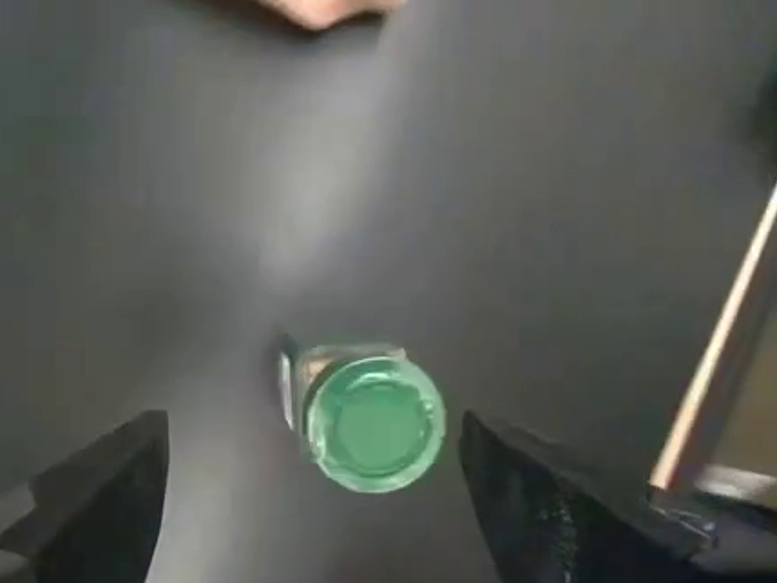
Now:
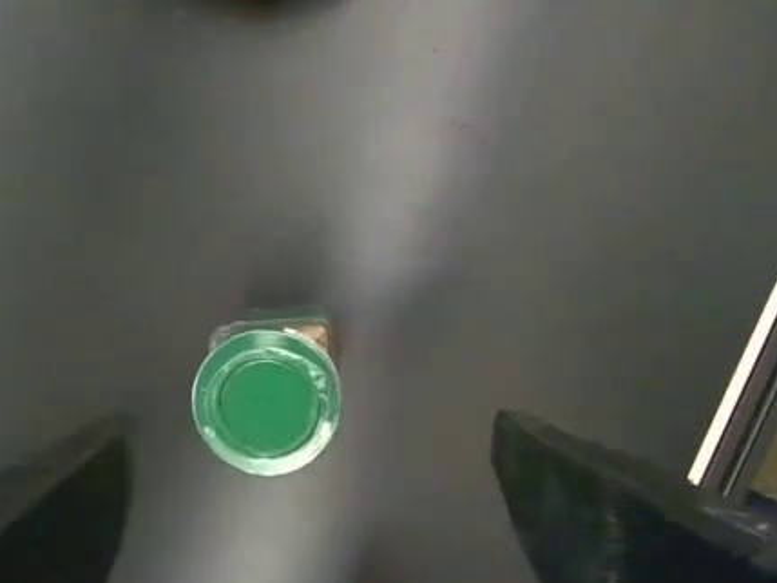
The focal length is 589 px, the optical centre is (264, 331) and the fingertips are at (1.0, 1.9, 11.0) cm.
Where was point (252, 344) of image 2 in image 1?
[368, 372]
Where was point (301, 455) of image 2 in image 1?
[402, 475]
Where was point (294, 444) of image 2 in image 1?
[399, 465]
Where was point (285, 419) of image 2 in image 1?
[394, 441]
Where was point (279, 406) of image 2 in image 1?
[391, 429]
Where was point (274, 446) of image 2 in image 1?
[381, 466]
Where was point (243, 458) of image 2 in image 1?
[348, 476]
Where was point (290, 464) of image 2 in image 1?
[392, 483]
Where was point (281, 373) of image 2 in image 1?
[394, 399]
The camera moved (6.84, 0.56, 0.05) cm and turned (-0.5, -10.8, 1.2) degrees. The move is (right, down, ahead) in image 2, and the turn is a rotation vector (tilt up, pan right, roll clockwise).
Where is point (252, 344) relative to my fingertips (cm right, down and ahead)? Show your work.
Same point in image 1: (368, 372)
Lens distortion: small
Corrected for the turn = (368, 372) rotated by (0.5, 10.8, -1.2) degrees = (489, 365)
Shift in x = 489 − 252 = 237 px
Pixels from centre = 489 − 264 = 225 px
Depth = (focal length × move right − pixels from centre × move ahead) ÷ shift = (589 × 6.84 − 225 × 0.05) ÷ 237 = (4028.76 − 11.25) ÷ 237 = 4017.51 ÷ 237 = 17.0 cm
Right of the camera = (x − centre x) × depth ÷ focal length = (252 − 264) × 17.0 ÷ 589 = -0.3 cm
Down from the camera = (y − centre y) × depth ÷ focal length = (344 − 331) × 17.0 ÷ 589 = 0.4 cm
From the fingertips = (right, down, depth) − fingertips = (-0.3, 0.4, 17.0) − (1.0, 1.9, 11.0) = (-1.3, -1.5, 6.0) cm
Between the fingers? no
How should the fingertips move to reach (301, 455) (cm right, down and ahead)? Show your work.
Same point in image 1: (402, 475)
Lens distortion: small
Corrected for the turn = (402, 475) rotated by (0.5, 10.8, -1.2) degrees = (529, 475)
Shift in x = 529 − 301 = 228 px
Pixels from centre = 529 − 264 = 265 px
Depth = (focal length × move right − pixels from centre × move ahead) ÷ shift = (589 × 6.84 − 265 × 0.05) ÷ 228 = (4028.76 − 13.25) ÷ 228 = 4015.51 ÷ 228 = 17.6 cm
Right of the camera = (x − centre x) × depth ÷ focal length = (301 − 264) × 17.6 ÷ 589 = 1.1 cm
Down from the camera = (y − centre y) × depth ÷ focal length = (455 − 331) × 17.6 ÷ 589 = 3.7 cm
From the fingertips = (right, down, depth) − fingertips = (1.1, 3.7, 17.6) − (1.0, 1.9, 11.0) = (0.1, 1.8, 6.6) cm
Between the fingers? no
